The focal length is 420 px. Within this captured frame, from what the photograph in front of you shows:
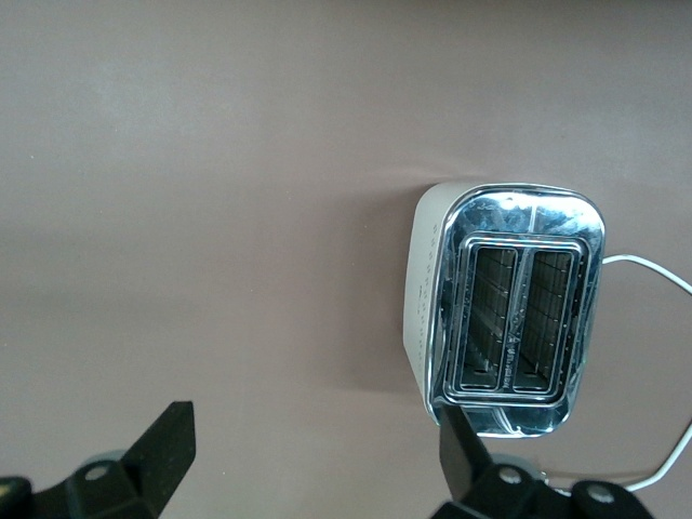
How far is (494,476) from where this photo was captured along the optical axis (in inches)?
4.11

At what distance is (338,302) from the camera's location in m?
0.571

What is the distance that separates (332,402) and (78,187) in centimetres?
44.6

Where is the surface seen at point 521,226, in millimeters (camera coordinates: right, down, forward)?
(152, -31, 367)

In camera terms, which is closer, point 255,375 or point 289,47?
point 289,47

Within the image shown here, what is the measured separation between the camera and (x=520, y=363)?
441 mm

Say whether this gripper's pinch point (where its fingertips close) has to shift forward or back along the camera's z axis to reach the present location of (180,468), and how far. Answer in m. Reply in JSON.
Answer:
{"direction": "back", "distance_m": 0.028}

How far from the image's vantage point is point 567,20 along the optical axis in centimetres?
50.3

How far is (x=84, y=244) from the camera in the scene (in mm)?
549

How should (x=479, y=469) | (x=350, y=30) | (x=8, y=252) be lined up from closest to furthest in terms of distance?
(x=479, y=469) < (x=350, y=30) < (x=8, y=252)

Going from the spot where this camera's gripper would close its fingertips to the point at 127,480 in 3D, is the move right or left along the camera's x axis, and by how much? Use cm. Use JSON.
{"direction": "left", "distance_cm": 4.7}

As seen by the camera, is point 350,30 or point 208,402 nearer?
point 350,30

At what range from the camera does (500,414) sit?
40.9 cm

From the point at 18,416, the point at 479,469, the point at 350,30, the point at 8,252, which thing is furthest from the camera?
the point at 18,416

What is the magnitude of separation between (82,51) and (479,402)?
1.984 ft

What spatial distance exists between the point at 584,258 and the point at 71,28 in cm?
62.3

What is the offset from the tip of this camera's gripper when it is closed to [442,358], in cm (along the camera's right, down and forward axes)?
(10.1, 3.3, 23.6)

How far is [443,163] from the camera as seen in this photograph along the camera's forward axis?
0.535 metres

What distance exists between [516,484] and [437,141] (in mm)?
482

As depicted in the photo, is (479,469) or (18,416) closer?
(479,469)

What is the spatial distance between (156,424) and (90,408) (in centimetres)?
58.4

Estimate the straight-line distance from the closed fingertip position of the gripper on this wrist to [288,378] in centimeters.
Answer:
44.8

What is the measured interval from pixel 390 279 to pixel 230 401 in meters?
0.289

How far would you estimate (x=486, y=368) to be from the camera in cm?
42.6

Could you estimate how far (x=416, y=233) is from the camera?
19.74 inches

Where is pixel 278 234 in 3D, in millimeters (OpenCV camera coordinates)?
(-92, -36, 551)

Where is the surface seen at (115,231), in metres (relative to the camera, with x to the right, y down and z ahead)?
(-0.307, -0.039, 0.547)
